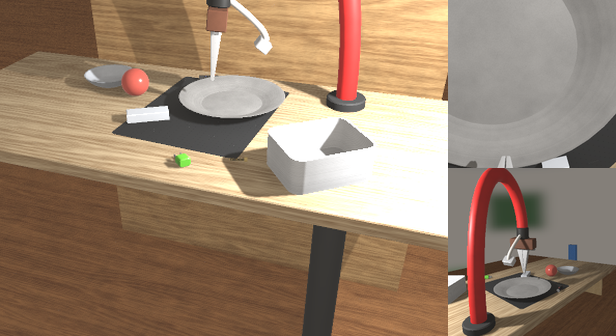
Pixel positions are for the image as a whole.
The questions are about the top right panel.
(1) Check whether the spot at pixel (522, 145) lies at a greater depth than the plate at (495, 56).
Solution: Yes.
(2) Please report the distance between the lens and the spot at pixel (604, 63). Measure in cm.
Solution: From where the picture was taken, the spot at pixel (604, 63) is about 14.6 cm away.
(3) How far back from the lens is the spot at pixel (589, 107) in cm?
Solution: The estimated depth of the spot at pixel (589, 107) from the camera is 16.6 cm.
(4) Estimate the distance from the camera to the spot at pixel (579, 17). Measure in cm.
Solution: Measured from the camera, the spot at pixel (579, 17) is 13.0 cm away.
(5) How much distance separates the camera from the spot at pixel (604, 15) in cm?
Solution: In this image, the depth of the spot at pixel (604, 15) is roughly 12.3 cm.
(6) What is the distance between the camera and the spot at pixel (565, 144) in cm?
Solution: As far as I can tell, the spot at pixel (565, 144) is 18.2 cm from the camera.
(7) So how far away from us is the spot at pixel (580, 27) in this picture in cm?
Solution: Measured from the camera, the spot at pixel (580, 27) is 13.4 cm away.
